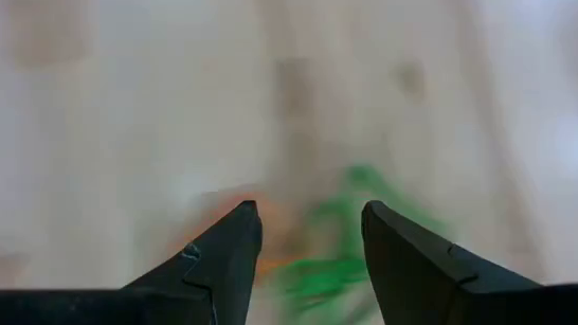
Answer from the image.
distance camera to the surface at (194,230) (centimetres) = 17
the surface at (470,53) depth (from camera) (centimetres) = 20
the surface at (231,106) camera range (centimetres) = 18
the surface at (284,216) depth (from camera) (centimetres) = 18
